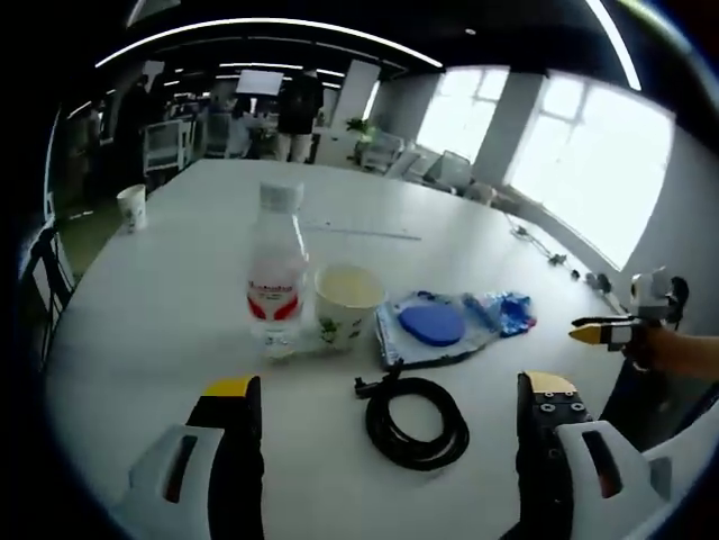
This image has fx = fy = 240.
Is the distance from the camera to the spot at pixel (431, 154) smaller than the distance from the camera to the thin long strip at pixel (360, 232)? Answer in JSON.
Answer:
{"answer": false}
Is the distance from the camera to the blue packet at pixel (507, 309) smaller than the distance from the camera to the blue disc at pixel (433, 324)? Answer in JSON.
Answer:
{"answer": false}
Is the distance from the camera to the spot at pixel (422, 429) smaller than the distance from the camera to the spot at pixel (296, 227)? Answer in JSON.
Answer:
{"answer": false}
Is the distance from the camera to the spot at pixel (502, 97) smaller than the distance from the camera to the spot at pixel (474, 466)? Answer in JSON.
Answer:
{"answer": false}
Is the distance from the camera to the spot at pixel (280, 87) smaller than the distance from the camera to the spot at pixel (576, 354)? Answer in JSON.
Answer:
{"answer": false}
